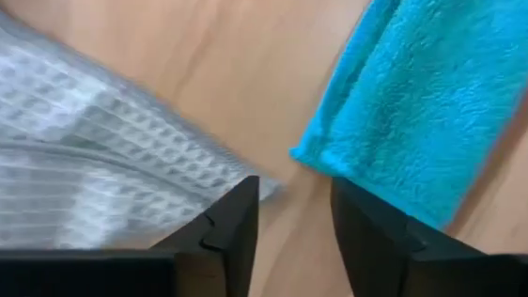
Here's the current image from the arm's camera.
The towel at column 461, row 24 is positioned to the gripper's right.
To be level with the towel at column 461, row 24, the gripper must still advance 4.9 cm.
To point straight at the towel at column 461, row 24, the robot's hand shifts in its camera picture up.
